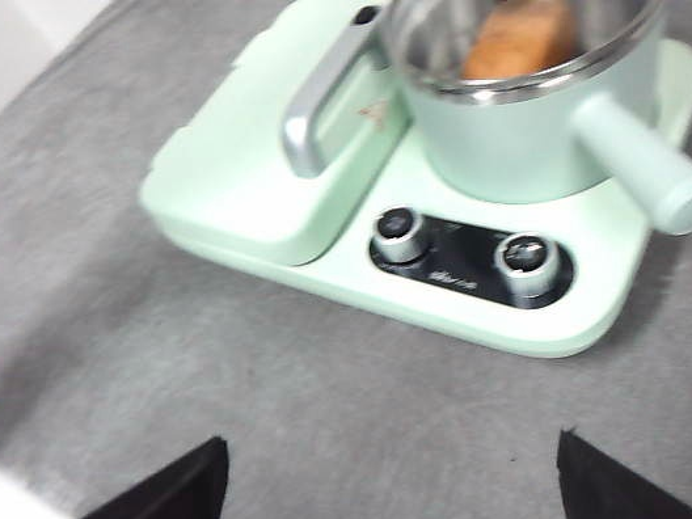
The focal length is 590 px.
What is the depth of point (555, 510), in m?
0.321
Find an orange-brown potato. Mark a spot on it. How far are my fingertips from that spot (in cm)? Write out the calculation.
Where the fingertips would meet: pixel (396, 454), depth ≈ 12.3 cm
Orange-brown potato: pixel (528, 36), depth ≈ 32.7 cm
Forward = object depth − fingertip depth = 32.7 − 12.3 = 20.4 cm
Right of the fingertips ≈ 7.4 cm
Down from the fingertips ≈ -18.2 cm
Total distance = √(forward² + right² + down²) = √(20.4² + 7.4² + (-18.2)²) = 28.3 cm
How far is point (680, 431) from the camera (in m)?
0.323
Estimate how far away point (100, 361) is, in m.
0.483
